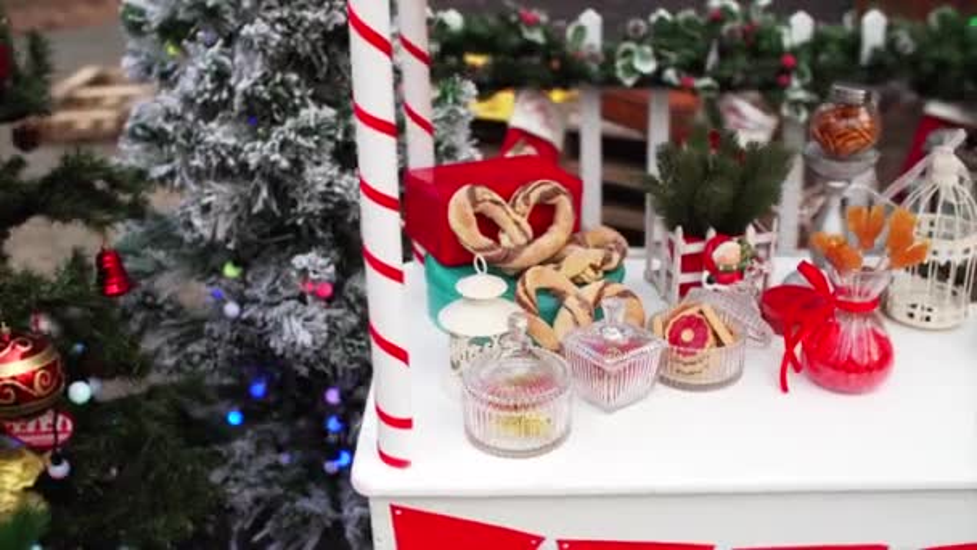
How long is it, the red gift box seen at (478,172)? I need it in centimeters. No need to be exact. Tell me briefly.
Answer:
About 19 centimeters, I think.
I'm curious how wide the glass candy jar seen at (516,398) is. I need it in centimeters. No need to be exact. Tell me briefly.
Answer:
Somewhere near 10 centimeters.
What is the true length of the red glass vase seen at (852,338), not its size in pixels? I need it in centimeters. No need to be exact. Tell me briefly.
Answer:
13 centimeters, roughly.
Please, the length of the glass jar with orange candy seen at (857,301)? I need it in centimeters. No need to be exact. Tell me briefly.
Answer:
It comes to about 19 centimeters.
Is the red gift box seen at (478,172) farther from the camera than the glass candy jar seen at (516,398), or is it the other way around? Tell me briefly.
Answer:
Probably the red gift box.
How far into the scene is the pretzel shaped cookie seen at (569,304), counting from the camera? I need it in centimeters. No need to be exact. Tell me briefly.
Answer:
It's about 165 centimeters away.
